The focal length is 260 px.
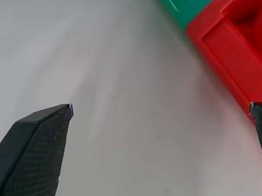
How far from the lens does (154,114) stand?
0.176 meters

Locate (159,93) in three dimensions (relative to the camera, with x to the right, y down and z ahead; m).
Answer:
(0.020, -0.004, 0.185)

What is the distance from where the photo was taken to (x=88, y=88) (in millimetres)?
183

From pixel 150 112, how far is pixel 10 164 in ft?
0.400

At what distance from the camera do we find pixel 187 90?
0.187m

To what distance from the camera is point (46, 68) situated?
0.188 meters

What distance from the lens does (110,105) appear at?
0.584 feet

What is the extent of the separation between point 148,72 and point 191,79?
3.2cm

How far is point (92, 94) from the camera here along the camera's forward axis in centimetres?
18.1

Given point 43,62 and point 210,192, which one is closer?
point 210,192

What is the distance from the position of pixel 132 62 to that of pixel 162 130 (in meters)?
0.058

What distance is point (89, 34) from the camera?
20.7cm

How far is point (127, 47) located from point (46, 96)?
0.071 metres

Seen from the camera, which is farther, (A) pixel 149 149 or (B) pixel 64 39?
(B) pixel 64 39

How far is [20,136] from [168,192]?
0.346 feet

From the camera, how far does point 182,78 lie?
19.2 centimetres

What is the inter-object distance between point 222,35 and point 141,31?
0.071m

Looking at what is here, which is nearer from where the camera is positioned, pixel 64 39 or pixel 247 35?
pixel 247 35

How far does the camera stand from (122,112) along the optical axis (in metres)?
0.176

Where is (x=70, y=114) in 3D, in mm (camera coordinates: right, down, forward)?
(-23, 6, 104)

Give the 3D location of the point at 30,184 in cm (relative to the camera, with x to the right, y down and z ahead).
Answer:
(-2.6, 2.2, 6.9)
